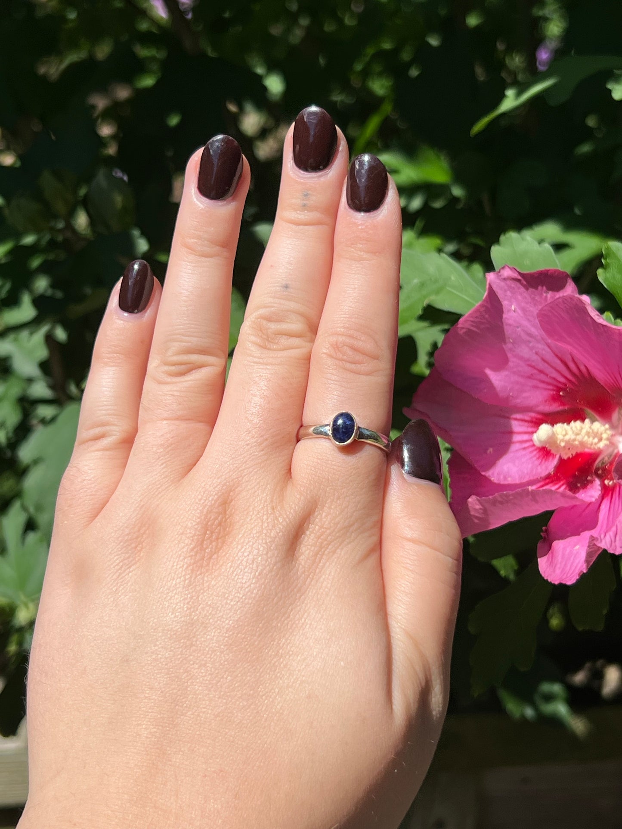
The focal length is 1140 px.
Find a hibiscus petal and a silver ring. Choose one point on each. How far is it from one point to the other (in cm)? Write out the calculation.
Hibiscus petal: pixel (484, 431), depth ~ 26.9 cm
Silver ring: pixel (345, 432), depth ~ 24.6 cm
Offset in the image plane ~ 3.3 cm
Depth offset = 26.9 - 24.6 = 2.3 cm
Distance = sqrt(offset in the image plane**2 + depth offset**2) = sqrt(3.3**2 + 2.3**2) = 4.0 cm
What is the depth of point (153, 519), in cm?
25.0
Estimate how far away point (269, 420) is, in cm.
25.3
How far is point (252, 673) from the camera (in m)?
0.227
